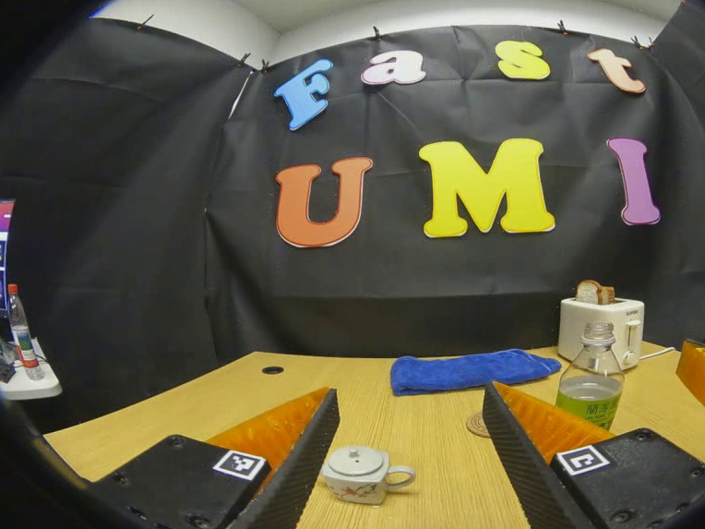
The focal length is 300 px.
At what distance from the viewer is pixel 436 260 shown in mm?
703

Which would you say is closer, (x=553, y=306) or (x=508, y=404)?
(x=508, y=404)

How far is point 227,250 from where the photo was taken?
89.9cm

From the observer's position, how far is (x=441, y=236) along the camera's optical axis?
708mm

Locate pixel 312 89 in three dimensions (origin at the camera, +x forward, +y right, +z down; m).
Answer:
(0.924, -0.188, -0.741)

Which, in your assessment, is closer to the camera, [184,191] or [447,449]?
[447,449]

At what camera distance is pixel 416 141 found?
2.482ft

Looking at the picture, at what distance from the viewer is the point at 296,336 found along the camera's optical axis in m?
0.81

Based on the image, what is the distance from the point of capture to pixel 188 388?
19.07 inches

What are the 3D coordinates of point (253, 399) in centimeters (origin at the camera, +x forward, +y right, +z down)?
(46.6, -19.3, 27.2)

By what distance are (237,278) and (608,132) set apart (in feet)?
4.10

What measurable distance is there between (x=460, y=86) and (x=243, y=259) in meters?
0.92

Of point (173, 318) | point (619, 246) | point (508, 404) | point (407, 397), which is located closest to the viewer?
point (508, 404)

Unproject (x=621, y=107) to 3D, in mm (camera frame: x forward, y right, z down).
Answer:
(490, 792, -584)

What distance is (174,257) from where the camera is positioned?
0.81 meters

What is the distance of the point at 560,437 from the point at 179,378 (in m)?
0.96

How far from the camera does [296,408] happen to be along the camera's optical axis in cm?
12.1

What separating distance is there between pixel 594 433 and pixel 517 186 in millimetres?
738

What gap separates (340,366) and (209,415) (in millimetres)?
344

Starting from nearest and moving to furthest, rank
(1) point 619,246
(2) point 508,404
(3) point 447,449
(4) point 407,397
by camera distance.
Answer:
(2) point 508,404, (3) point 447,449, (4) point 407,397, (1) point 619,246

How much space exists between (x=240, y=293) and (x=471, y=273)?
68.3cm

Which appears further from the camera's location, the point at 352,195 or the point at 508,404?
the point at 352,195

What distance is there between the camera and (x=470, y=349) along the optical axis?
0.66 meters
